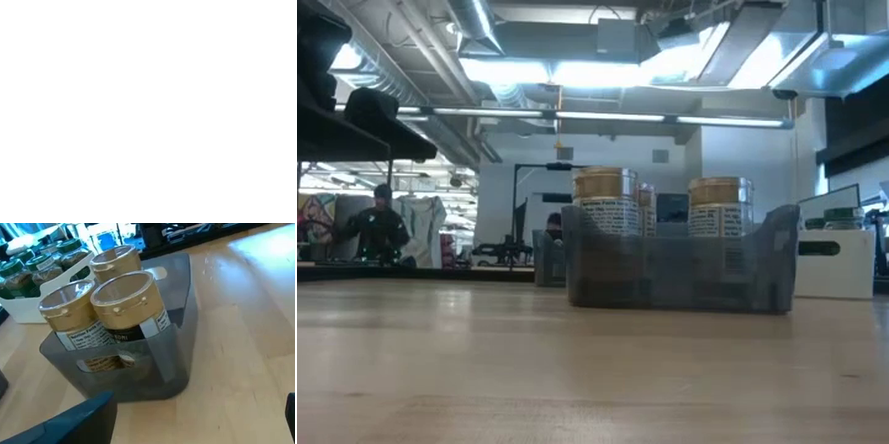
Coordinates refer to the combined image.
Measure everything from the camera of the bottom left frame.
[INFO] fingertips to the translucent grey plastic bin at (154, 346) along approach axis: 0.129 meters
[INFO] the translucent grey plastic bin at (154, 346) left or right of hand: left
